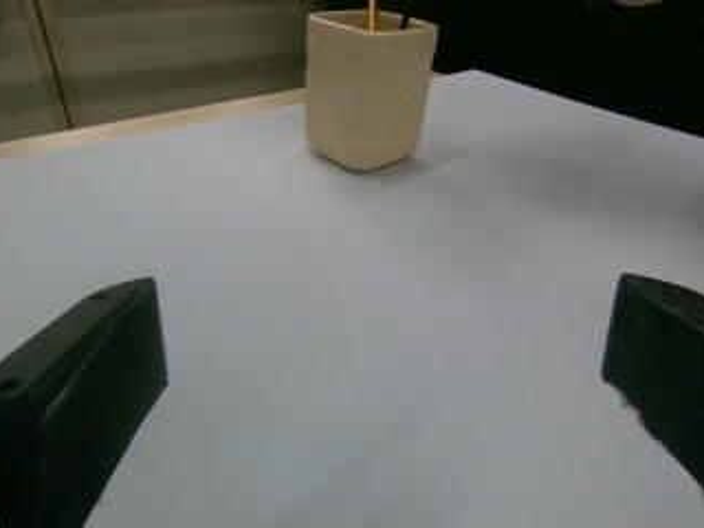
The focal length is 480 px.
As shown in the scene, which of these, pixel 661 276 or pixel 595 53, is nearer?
pixel 661 276

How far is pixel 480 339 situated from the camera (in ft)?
0.827

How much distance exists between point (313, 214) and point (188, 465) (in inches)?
7.80

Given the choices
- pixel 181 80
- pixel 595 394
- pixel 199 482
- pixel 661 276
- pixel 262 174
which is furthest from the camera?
pixel 181 80

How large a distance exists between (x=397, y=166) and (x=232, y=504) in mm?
312

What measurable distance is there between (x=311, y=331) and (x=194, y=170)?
203 mm

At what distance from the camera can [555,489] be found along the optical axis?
0.617 feet

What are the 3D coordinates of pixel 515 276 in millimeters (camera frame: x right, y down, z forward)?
(102, 8, 301)

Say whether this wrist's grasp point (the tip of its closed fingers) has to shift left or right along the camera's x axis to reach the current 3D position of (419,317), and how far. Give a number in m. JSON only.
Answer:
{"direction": "right", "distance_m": 0.030}

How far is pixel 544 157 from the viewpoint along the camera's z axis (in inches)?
18.22

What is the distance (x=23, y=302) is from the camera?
243 mm

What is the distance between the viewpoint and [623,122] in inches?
22.32

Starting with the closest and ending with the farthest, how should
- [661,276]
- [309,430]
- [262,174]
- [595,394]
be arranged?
[309,430]
[595,394]
[661,276]
[262,174]

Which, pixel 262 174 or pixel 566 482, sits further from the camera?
pixel 262 174

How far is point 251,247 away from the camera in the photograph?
30.1cm

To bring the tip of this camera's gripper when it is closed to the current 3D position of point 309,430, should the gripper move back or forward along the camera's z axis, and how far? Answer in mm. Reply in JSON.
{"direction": "forward", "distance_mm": 85}

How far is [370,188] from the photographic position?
381 millimetres

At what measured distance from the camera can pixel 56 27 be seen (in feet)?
4.043

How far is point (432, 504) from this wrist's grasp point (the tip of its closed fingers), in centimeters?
10.8

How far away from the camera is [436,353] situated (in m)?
0.242

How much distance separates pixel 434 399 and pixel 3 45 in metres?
1.443

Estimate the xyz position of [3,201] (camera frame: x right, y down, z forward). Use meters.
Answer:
(-0.240, -0.043, 0.319)

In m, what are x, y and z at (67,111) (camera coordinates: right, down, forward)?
(-0.821, -0.441, 1.342)

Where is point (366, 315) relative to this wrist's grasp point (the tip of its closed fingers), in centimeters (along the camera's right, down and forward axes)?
(0.1, 2.1, 14.6)

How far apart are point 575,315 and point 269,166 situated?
0.841ft

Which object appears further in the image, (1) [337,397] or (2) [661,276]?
(2) [661,276]

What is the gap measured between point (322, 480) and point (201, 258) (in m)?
0.158
